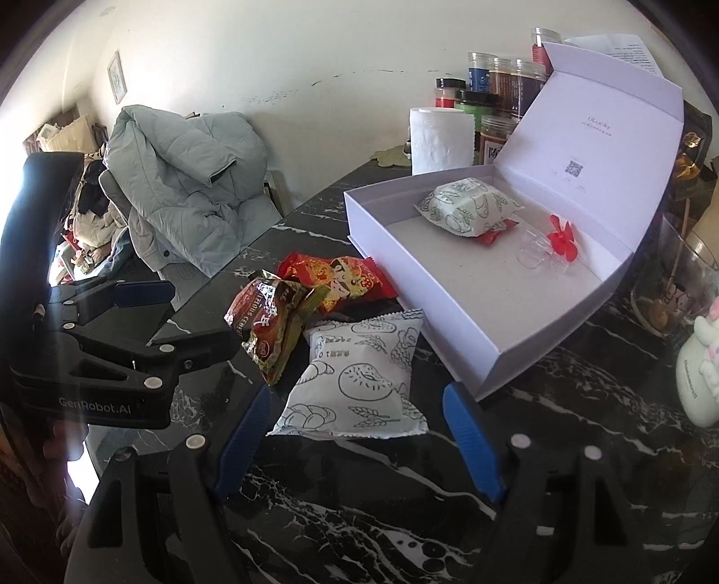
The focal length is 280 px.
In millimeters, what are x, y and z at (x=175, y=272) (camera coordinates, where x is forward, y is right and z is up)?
(656, -515, 109)

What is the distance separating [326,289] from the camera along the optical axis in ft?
0.62

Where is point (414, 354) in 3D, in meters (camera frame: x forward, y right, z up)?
(0.199, 0.043, -0.032)

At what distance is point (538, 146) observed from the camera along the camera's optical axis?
251 mm

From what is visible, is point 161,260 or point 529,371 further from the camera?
point 161,260

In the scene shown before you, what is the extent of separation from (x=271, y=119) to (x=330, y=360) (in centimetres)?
85.1

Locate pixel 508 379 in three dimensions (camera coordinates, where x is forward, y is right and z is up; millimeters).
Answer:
(167, 105, -47)

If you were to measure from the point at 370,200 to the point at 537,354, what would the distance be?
0.22 meters

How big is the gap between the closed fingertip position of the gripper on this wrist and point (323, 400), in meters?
0.02

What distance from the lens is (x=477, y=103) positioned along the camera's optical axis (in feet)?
1.03

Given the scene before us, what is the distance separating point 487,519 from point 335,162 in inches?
31.75

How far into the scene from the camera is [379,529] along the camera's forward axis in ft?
0.40

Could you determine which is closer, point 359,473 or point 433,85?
point 359,473

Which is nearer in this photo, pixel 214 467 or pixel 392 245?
pixel 214 467

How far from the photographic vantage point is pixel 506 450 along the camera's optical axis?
68mm

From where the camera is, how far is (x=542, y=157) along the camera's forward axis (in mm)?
247

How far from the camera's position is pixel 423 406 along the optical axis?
0.562 ft

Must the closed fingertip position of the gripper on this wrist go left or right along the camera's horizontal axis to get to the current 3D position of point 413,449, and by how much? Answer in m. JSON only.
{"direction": "right", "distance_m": 0.033}

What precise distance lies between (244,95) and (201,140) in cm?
24.9

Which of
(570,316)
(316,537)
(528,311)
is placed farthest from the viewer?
(528,311)

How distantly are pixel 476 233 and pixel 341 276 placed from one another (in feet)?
0.48

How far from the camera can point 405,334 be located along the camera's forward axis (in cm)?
17.6

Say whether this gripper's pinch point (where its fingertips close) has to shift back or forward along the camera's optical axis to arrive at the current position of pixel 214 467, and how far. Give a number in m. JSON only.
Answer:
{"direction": "back", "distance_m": 0.067}

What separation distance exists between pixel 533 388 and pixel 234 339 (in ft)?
0.65

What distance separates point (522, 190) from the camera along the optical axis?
28.2cm

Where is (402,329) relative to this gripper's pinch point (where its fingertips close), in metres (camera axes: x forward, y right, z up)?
(0.047, 0.028, 0.025)

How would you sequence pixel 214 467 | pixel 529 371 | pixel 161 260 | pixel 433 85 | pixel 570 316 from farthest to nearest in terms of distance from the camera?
pixel 161 260
pixel 433 85
pixel 529 371
pixel 570 316
pixel 214 467
